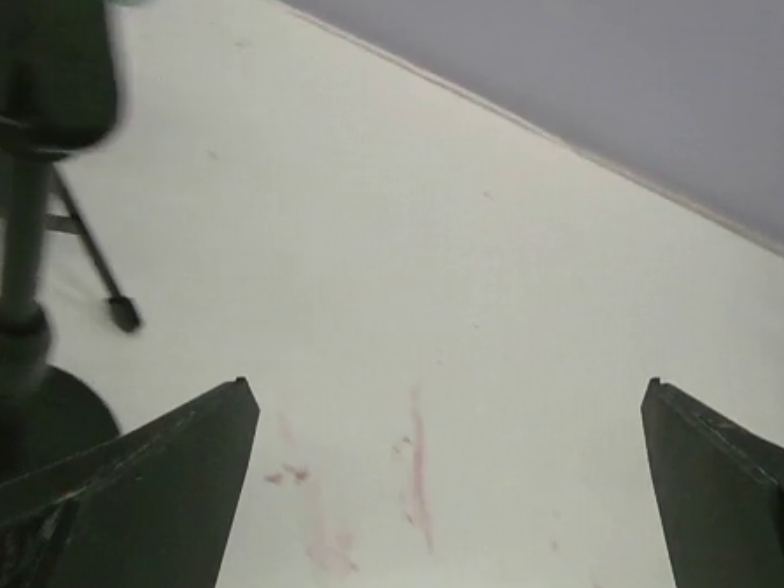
Estimate how much forward motion is left before the fingertips draw even with the small black tripod at <125, 305>. Use cm. No need to be exact. Return JSON.

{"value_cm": 16}

Is the small black tripod at <125, 305> further left than the gripper is? Return JSON.

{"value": true}

